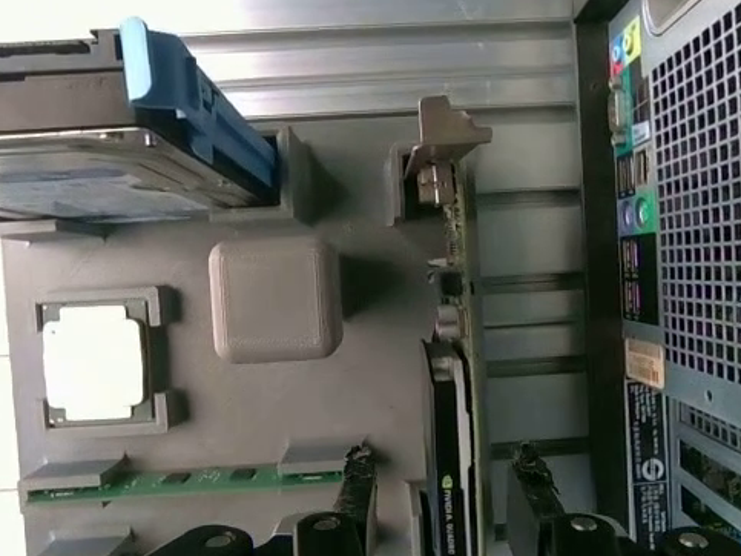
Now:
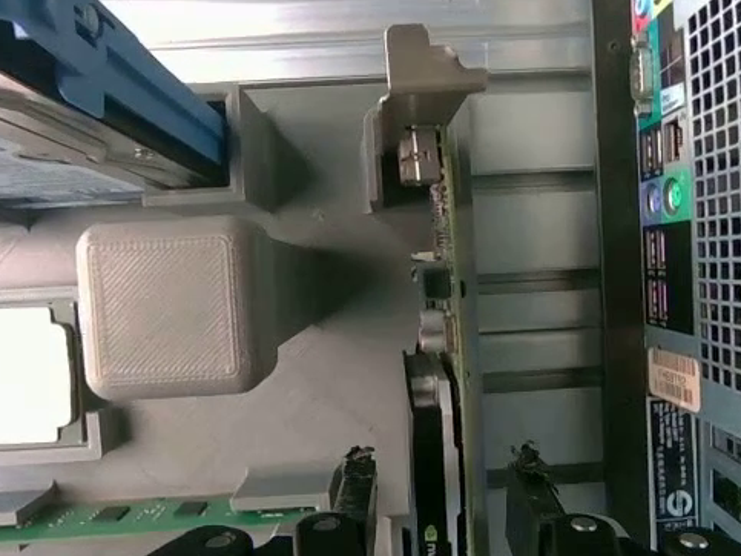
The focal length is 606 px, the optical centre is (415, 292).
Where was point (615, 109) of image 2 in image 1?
[597, 138]
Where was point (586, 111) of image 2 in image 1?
[572, 138]
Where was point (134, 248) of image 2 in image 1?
[250, 258]
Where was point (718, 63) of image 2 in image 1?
[674, 108]
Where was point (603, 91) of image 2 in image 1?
[586, 122]
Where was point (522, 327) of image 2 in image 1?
[519, 322]
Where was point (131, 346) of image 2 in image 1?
[248, 326]
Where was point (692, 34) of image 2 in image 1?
[655, 83]
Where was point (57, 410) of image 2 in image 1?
[130, 392]
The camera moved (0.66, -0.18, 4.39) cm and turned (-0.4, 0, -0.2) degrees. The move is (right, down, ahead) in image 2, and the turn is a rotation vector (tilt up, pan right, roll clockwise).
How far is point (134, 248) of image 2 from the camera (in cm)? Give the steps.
Match in image 1: (250, 258)
Lens distortion: small
Without the rotation = (250, 258) rotated by (0.4, 0, 0.2) degrees = (250, 253)
Disparity in x = 250 - 134 = 116 px
Pixels from centre = 250 - 415 = -165 px
Depth = (focal length * move right - pixels from centre * move ahead) / disparity = (606 * 0.66 - (-165) * 4.39) / 116 = (399.96 - (-724.35)) / 116 = 1124.31 / 116 = 9.7 cm
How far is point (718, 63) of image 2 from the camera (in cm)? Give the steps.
Match in image 1: (674, 108)
Lens distortion: small
Without the rotation = (674, 108) rotated by (0.4, 0, 0.2) degrees = (675, 104)
Disparity in x = 675 - 718 = -43 px
Pixels from centre = 675 - 415 = 260 px
Depth = (focal length * move right - pixels from centre * move ahead) / disparity = (606 * 0.66 - 260 * 4.39) / (-43) = (399.96 - 1141.4) / (-43) = -741.44 / (-43) = 17.2 cm
